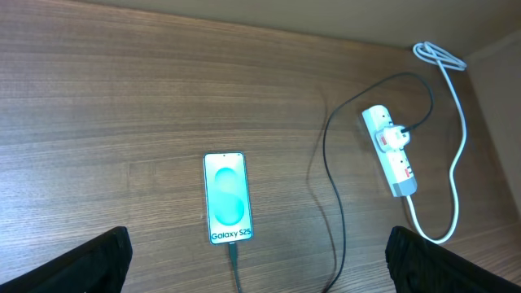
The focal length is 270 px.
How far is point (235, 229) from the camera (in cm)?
42.6
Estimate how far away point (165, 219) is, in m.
0.400
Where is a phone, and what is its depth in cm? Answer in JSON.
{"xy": [230, 223], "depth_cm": 42.6}
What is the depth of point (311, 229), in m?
0.483
